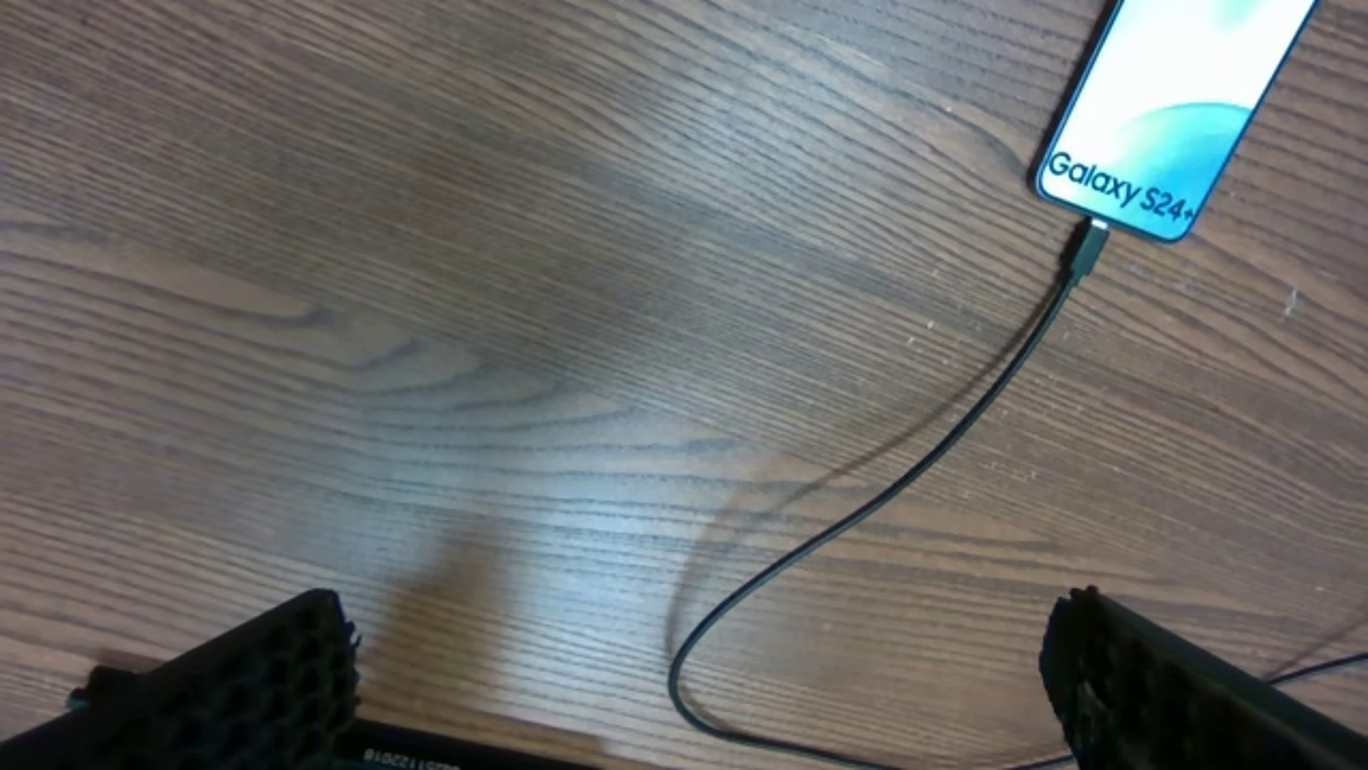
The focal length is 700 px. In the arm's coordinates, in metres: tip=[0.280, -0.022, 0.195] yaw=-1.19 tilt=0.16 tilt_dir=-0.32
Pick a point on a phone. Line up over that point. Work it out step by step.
Phone: at (1189, 54)
Spot straight below the gripper: (630, 307)
Offset right in the image ~ 0.213 m
Offset up in the image ~ 0.100 m
Image right, in the arm's axes = (cos(yaw), sin(yaw)) = (cos(-1.19), sin(-1.19)) = (0.372, -0.928)
Image up, in the arm's axes = (-sin(yaw), cos(yaw)) = (0.928, 0.372)
Move = offset right * image right + offset up * image up = 0.213 * (0.372, -0.928) + 0.100 * (0.928, 0.372) = (0.172, -0.160) m
Target = tip + move = (0.280, -0.022) + (0.172, -0.160) = (0.452, -0.182) m
Distance to move = sqrt(0.172**2 + (-0.160)**2) = 0.235 m
Lined up to begin with (within 0.02 m)? 0.235 >= 0.02, so no
